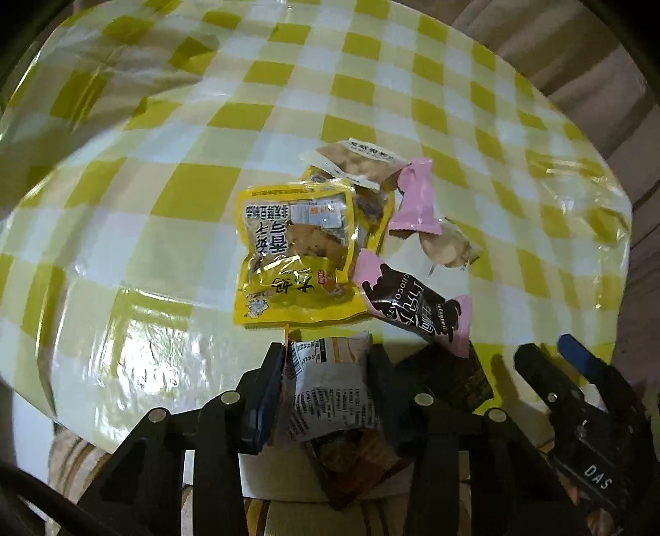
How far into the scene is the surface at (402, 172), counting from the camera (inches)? about 7.2 in
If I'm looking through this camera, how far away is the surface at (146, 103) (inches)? about 7.1 in
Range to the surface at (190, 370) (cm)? about 11.6 cm
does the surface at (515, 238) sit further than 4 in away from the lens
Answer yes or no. yes
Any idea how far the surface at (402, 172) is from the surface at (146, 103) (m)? about 0.293 m
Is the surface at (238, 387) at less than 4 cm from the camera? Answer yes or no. no
